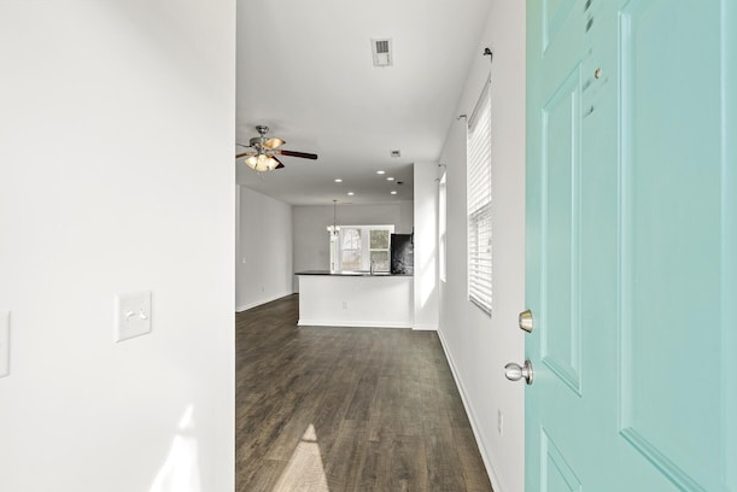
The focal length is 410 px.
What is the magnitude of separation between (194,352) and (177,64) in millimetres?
887

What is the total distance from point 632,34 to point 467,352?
9.62 feet

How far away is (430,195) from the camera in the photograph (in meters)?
6.18

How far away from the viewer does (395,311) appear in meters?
6.67

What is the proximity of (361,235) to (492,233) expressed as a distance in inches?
359

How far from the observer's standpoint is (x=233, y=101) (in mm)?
1544

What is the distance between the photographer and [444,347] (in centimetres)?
505

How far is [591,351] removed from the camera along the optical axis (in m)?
0.68

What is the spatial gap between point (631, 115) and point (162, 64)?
115 cm

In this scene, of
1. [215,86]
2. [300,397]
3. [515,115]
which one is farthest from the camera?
[300,397]

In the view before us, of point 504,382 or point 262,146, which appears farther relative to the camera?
point 262,146

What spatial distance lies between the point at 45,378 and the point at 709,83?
3.77 ft

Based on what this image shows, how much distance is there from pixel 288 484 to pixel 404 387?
172 cm

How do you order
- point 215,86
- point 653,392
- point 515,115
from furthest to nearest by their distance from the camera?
point 515,115 > point 215,86 > point 653,392

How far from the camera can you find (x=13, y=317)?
2.48 feet

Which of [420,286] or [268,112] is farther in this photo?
[420,286]

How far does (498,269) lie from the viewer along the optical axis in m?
2.13

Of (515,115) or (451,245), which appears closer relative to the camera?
(515,115)

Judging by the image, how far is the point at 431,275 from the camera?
621 centimetres

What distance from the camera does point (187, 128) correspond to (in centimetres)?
127

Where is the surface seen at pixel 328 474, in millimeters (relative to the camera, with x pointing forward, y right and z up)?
(2220, -215, -1233)

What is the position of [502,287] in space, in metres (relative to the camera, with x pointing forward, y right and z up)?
(2.03, 0.65, -0.20)

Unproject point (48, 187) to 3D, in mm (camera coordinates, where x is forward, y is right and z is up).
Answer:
(826, -643, 118)
